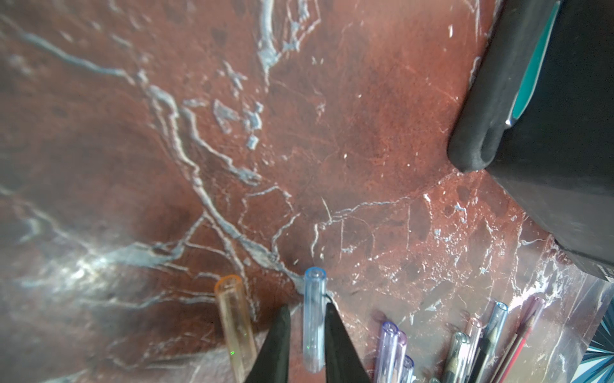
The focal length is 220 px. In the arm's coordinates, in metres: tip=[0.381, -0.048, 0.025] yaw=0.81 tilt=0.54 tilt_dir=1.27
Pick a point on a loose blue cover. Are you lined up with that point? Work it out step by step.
Loose blue cover: pixel (314, 318)
Going straight down, the gripper lands at: (305, 310)
Offset right in the image ≈ 0.004 m
Offset up in the image ≈ -0.006 m
Image right, in the arm's axes = (cos(yaw), sin(yaw)) = (cos(0.81), sin(0.81)) = (0.689, 0.724)
Image up, in the arm's axes = (-sin(yaw), cos(yaw)) = (-0.724, 0.689)
Move = offset right * image right + offset up * image up = 0.004 * (0.689, 0.724) + (-0.006) * (-0.724, 0.689) = (0.007, -0.001) m
Target = tip + move = (0.381, -0.048) + (0.007, -0.001) = (0.388, -0.049) m
Length of the move = sqrt(0.007^2 + (-0.001)^2) = 0.007 m
Lined up (within 0.02 m)? 0.007 < 0.02, so yes
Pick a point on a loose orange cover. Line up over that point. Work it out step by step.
Loose orange cover: pixel (234, 318)
Going straight down, the gripper lands at: (305, 310)
Offset right in the image ≈ -0.030 m
Offset up in the image ≈ 0.008 m (measured in the arm's xy plane; from this camera angle, the point appears below the landing spot)
Image right, in the arm's axes = (cos(yaw), sin(yaw)) = (cos(0.81), sin(0.81)) = (0.689, 0.724)
Image up, in the arm's axes = (-sin(yaw), cos(yaw)) = (-0.724, 0.689)
Move = offset right * image right + offset up * image up = -0.030 * (0.689, 0.724) + 0.008 * (-0.724, 0.689) = (-0.026, -0.016) m
Target = tip + move = (0.381, -0.048) + (-0.026, -0.016) = (0.355, -0.064) m
Length of the move = sqrt((-0.026)^2 + (-0.016)^2) = 0.031 m
Lined up before moving (within 0.02 m)? 0.031 >= 0.02, so no
